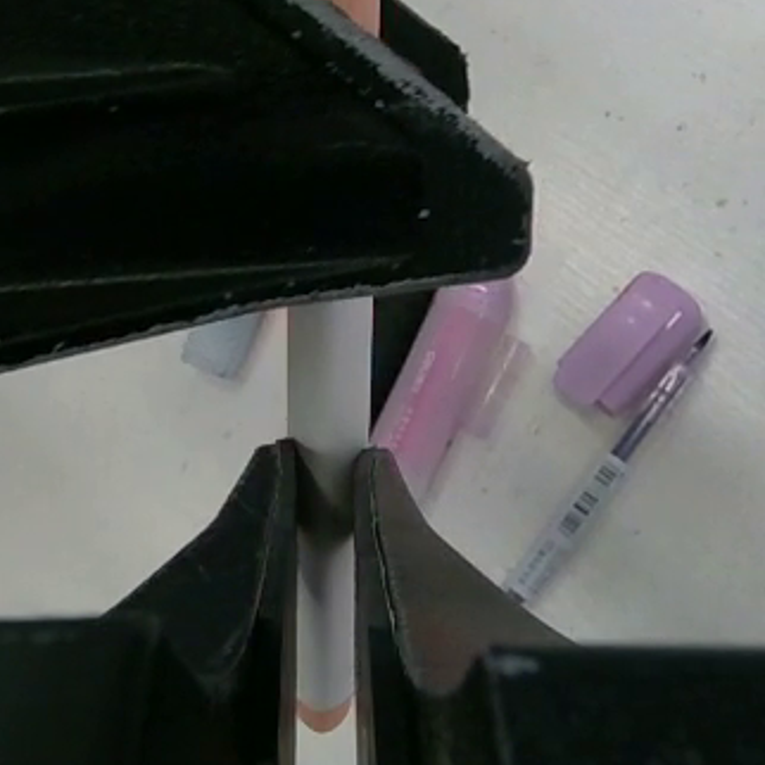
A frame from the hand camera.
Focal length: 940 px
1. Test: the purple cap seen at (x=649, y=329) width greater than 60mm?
Nope
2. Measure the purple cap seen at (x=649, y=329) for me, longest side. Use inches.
I make the purple cap seen at (x=649, y=329) about 2in.
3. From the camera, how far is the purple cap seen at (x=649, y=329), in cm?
About 26cm from the camera.
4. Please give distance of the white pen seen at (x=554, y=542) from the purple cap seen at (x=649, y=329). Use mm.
Somewhere around 66mm.
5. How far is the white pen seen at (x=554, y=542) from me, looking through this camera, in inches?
Approximately 11in.
